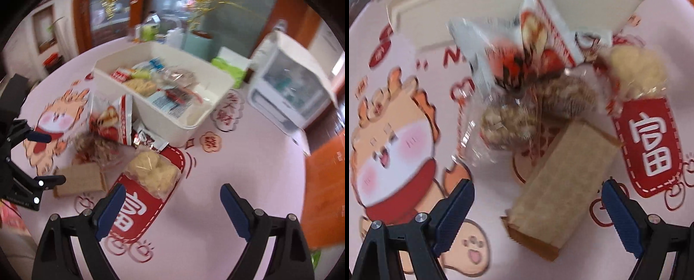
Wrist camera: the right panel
[request] Is the separation between pixel (435, 124) and the camera under 9 cm? Write 1 for yes and 0 for no.
[reply] 0
[request] camera to pixel (507, 222) distance pls
Round it. Answer in a sentence.
[reply] The photo places pixel (507, 222) at a depth of 14 cm.
[request] Which is nearer in depth, pixel (575, 248) or pixel (453, 31)? Answer in a sentence.
[reply] Looking at pixel (575, 248) and pixel (453, 31), what sits nearer the lens is pixel (453, 31).
[request] How far into the scene is the tan cracker pack at (563, 187), counting from the camera? Round it. Answer in a sentence.
[reply] Measured from the camera, the tan cracker pack at (563, 187) is 14 cm away.
[request] How much distance separates the camera from the red-and-white packet at (537, 45)? Round it. Answer in a sentence.
[reply] From where the picture was taken, the red-and-white packet at (537, 45) is about 13 cm away.
[request] How far is it from the tan cracker pack at (563, 187) over to pixel (453, 31)? Round it. Answer in a sentence.
[reply] The estimated distance from pixel (453, 31) to the tan cracker pack at (563, 187) is 15 cm.
[request] In terms of depth, which comes first from the camera: pixel (592, 174) or pixel (644, 38)? Answer in a sentence.
[reply] Looking at pixel (592, 174) and pixel (644, 38), what sits nearer the lens is pixel (592, 174).
